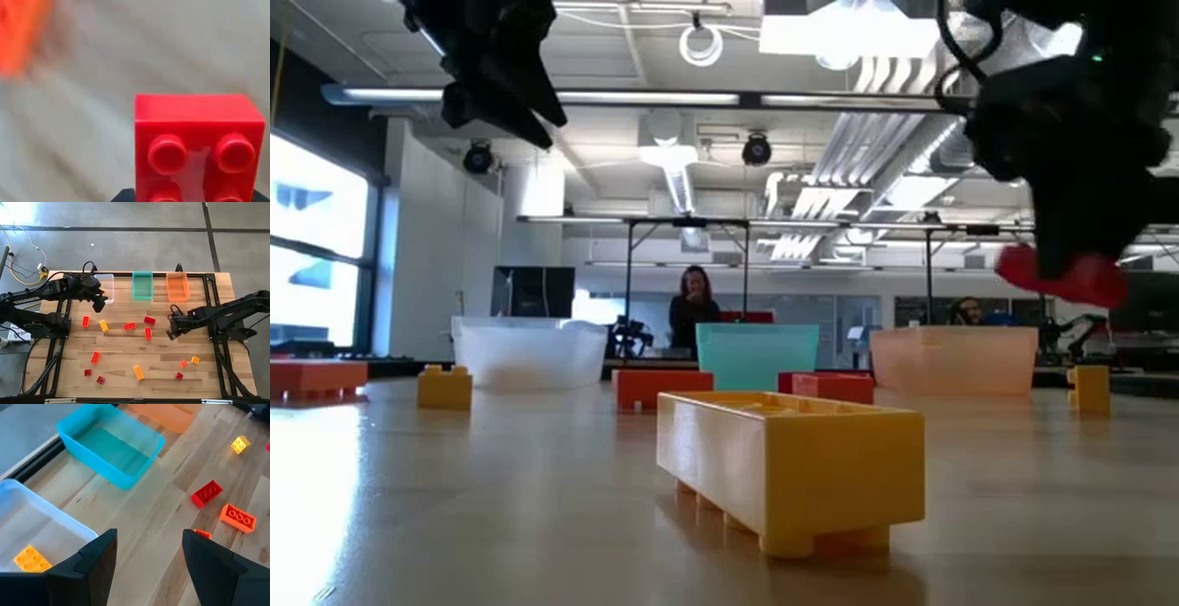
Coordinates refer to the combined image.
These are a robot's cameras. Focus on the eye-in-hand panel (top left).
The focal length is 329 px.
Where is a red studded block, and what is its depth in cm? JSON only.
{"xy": [197, 196], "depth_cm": 8.3}
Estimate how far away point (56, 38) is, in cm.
19.7
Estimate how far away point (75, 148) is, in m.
0.205
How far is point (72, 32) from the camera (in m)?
0.194
